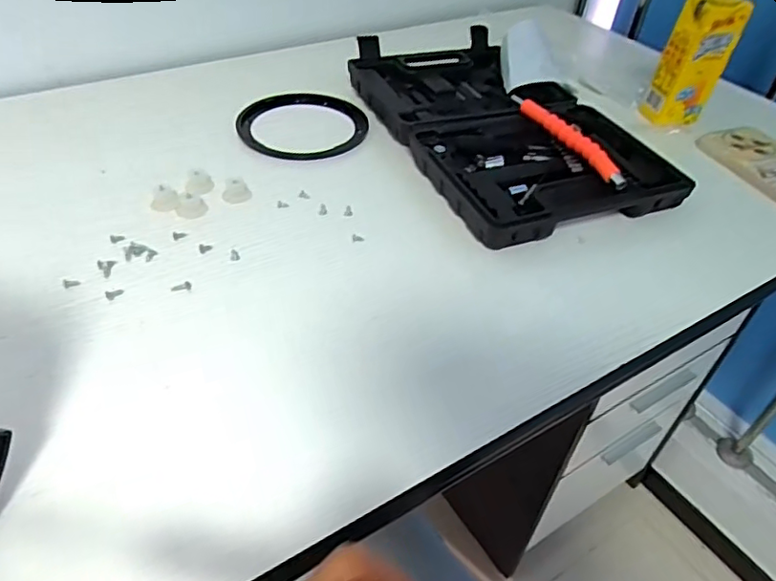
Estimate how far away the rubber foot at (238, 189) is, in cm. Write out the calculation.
Edges: (222, 193), (251, 193)
True size ≈ 2.6 cm
Size in pixels = 251 - 222 = 29 px
Focal length ≈ 590 px
Distance = focal length · true size / size in pixels = 590 · 2.6 / 29 = 52.9 cm
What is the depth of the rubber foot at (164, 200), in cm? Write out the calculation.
Edges: (151, 202), (179, 201)
True size ≈ 2.4 cm
Size in pixels = √((179 - 151)² + (202 - 201)²) = 28 px
Distance = focal length · true size / size in pixels = 590 · 2.4 / 28 = 50.6 cm
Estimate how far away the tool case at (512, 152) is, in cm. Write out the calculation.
Edges: (348, 63), (694, 186)
True size ≈ 37.4 cm
Size in pixels = √((694 - 348)² + (186 - 63)²) = 367 px
Distance = focal length · true size / size in pixels = 590 · 37.4 / 367 = 60.1 cm
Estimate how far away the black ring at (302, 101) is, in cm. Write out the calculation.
Edges: (235, 127), (368, 127)
True size ≈ 13.8 cm
Size in pixels = 368 - 235 = 133 px
Distance = focal length · true size / size in pixels = 590 · 13.8 / 133 = 61.2 cm
